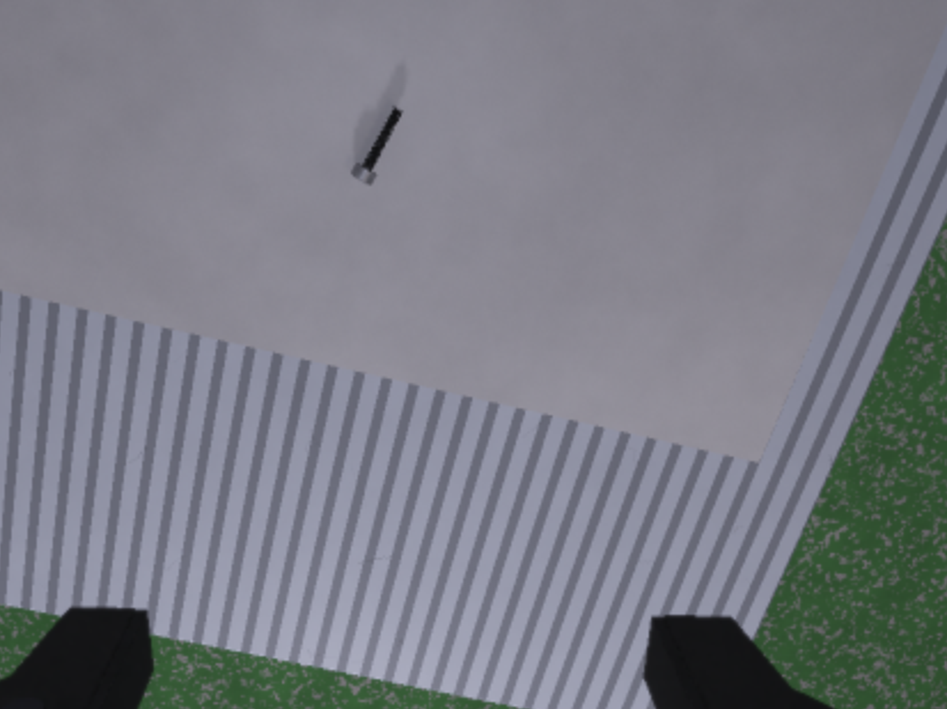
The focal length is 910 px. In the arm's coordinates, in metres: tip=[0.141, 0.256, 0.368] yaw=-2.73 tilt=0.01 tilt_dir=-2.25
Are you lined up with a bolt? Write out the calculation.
Bolt: at (372, 157)
Where the gripper would land: (394, 260)
Error right in the picture: about -0.008 m
Error up in the picture: about 0.041 m
Picture right, in the arm's axes = (cos(yaw), sin(yaw)) = (cos(-2.73), sin(-2.73)) = (-0.916, -0.400)
Picture up, in the arm's axes = (-sin(yaw), cos(yaw)) = (0.400, -0.916)
Move = error right * picture right + error up * picture up = -0.008 * (-0.916, -0.400) + 0.041 * (0.400, -0.916) = (0.024, -0.034) m
Target = tip + move = (0.141, 0.256) + (0.024, -0.034) = (0.165, 0.222) m
Distance to move = sqrt(0.024^2 + (-0.034)^2) = 0.042 m
Lined up (within 0.02 m)? 0.042 >= 0.02, so no
